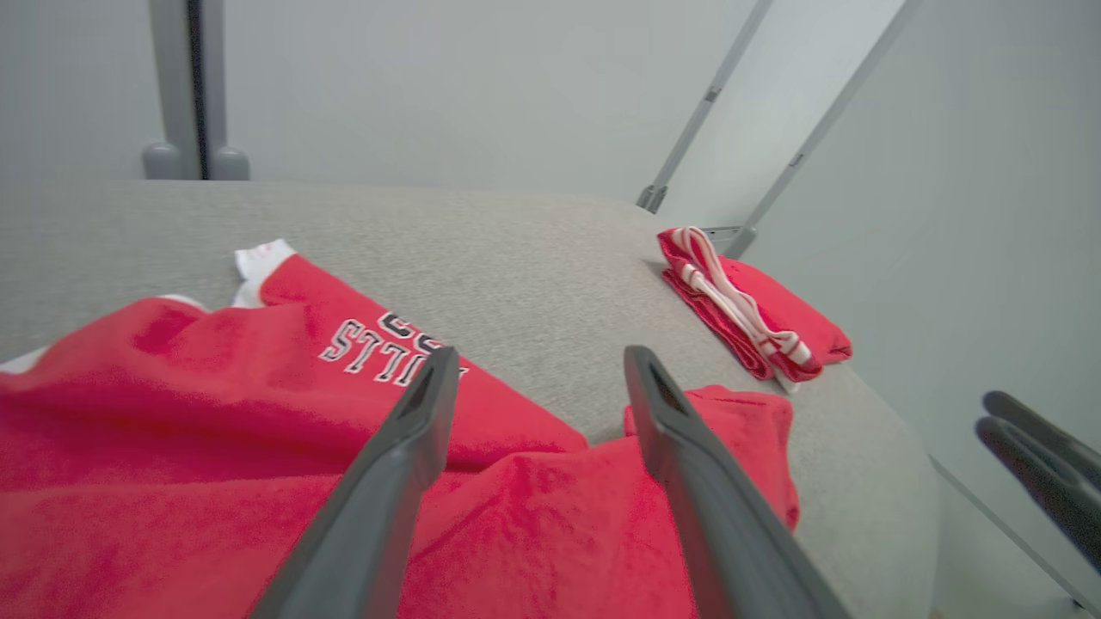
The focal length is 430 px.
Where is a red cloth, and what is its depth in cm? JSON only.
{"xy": [785, 312], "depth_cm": 39.1}
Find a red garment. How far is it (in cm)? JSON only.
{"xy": [193, 418], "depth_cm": 10.9}
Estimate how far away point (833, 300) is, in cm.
103.3
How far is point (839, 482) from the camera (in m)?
0.275
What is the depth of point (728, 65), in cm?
99.1
